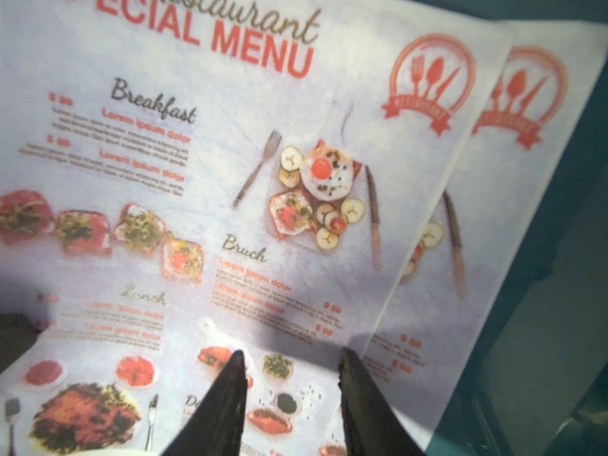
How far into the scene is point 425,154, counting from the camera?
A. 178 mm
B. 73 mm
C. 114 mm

B

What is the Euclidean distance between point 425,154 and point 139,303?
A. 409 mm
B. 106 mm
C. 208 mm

B

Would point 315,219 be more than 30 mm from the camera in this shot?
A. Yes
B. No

A

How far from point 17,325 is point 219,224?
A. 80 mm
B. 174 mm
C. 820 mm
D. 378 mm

A

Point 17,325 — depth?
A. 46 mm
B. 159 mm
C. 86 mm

C

